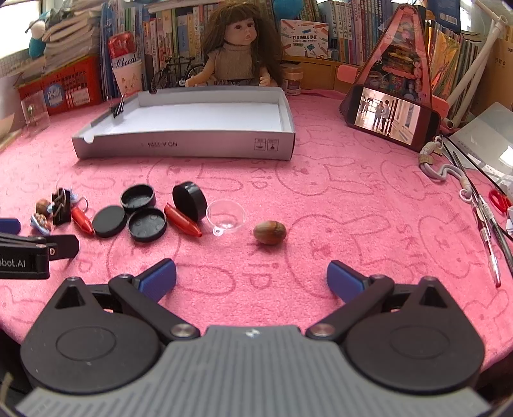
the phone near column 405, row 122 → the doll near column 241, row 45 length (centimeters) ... 35
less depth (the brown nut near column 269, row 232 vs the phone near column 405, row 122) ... brown nut
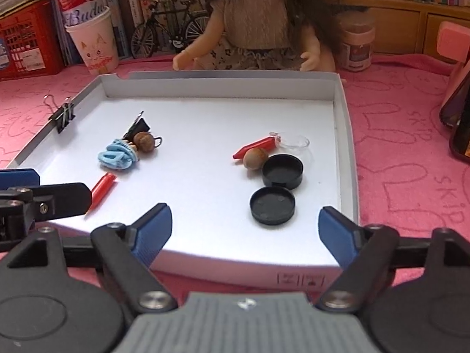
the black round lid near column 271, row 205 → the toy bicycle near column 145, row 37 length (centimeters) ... 38
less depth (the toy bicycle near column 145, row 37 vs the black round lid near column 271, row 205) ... black round lid
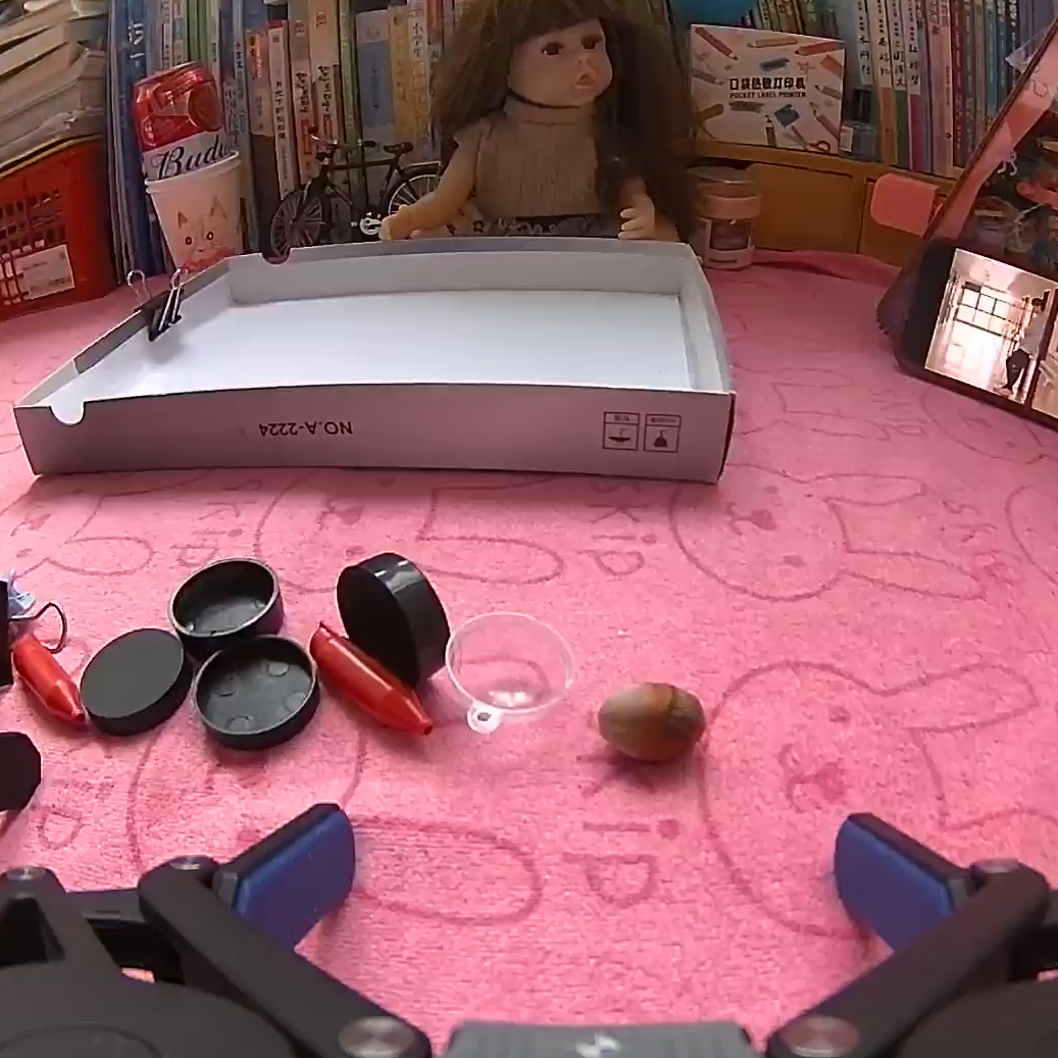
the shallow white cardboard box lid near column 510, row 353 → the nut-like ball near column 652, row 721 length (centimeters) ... 25
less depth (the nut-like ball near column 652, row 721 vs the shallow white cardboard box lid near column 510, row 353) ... nut-like ball
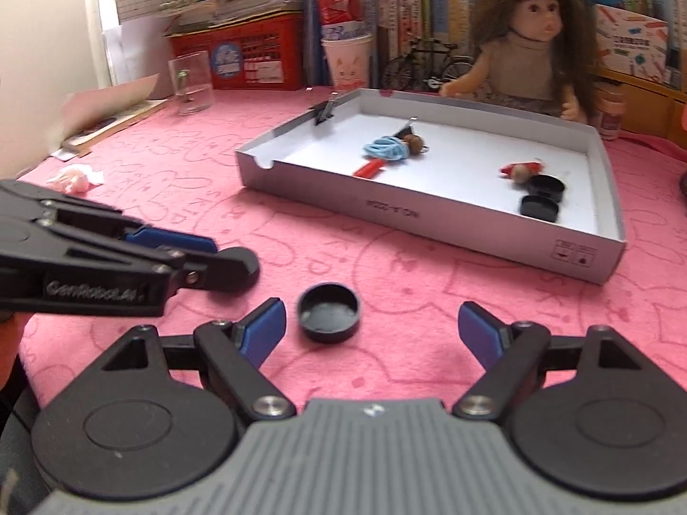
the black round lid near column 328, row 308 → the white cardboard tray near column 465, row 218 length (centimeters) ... 10
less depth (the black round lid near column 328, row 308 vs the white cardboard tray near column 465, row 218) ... black round lid
